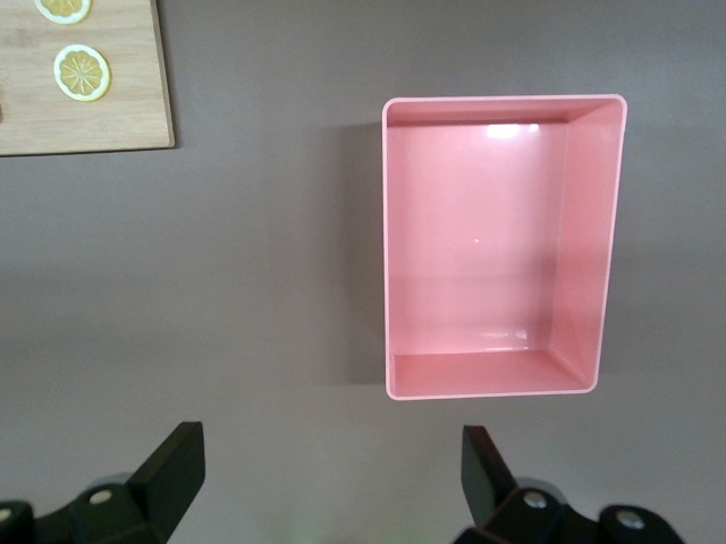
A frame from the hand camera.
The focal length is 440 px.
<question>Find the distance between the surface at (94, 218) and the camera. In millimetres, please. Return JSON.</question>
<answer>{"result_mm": 536}</answer>
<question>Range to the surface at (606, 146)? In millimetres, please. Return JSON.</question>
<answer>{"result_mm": 460}</answer>
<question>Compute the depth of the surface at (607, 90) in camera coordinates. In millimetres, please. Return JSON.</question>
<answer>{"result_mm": 515}</answer>
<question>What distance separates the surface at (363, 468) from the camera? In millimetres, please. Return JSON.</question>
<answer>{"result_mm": 630}</answer>
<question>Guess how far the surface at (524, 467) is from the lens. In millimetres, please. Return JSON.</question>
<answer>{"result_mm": 636}</answer>
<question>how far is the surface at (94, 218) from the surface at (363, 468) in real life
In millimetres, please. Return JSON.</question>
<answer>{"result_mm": 490}</answer>
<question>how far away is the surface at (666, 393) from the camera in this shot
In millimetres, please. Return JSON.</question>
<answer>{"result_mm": 612}</answer>
